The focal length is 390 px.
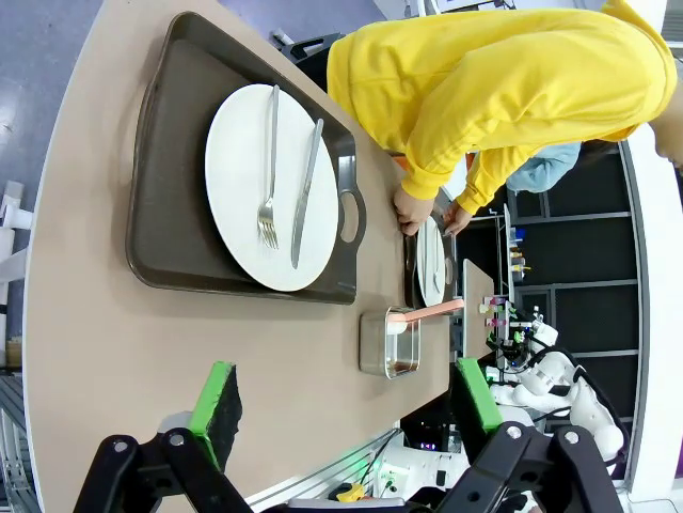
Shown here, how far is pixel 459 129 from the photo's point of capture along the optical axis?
59.7 centimetres

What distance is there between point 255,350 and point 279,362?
0.046 m

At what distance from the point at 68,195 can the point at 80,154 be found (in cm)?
3.6

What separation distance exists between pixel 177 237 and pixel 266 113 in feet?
0.656

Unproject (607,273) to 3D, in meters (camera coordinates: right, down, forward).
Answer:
(3.091, 0.121, 3.736)

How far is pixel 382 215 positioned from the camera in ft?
2.582

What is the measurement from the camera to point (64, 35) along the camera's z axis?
95.5cm

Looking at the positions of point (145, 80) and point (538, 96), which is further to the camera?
point (538, 96)

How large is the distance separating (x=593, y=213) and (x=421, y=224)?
4196mm

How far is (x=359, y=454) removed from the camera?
3.102 feet

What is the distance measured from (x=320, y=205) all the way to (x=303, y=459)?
36.0 centimetres

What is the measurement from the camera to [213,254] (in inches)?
15.16

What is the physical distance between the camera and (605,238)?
149.36 inches

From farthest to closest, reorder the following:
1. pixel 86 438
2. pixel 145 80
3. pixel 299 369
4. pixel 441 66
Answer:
pixel 441 66 → pixel 299 369 → pixel 145 80 → pixel 86 438

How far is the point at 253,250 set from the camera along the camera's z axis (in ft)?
1.379

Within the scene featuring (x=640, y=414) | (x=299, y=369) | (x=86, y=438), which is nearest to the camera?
(x=86, y=438)

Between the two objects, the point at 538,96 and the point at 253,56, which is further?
the point at 538,96

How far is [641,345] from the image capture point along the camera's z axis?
321.4 cm

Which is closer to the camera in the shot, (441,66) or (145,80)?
(145,80)

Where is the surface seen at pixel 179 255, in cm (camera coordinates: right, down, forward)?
(-15.2, -0.6, 34.8)

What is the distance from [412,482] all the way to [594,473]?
1.085 metres

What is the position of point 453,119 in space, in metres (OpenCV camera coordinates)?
(0.188, -0.238, 0.596)

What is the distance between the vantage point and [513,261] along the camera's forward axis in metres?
4.591
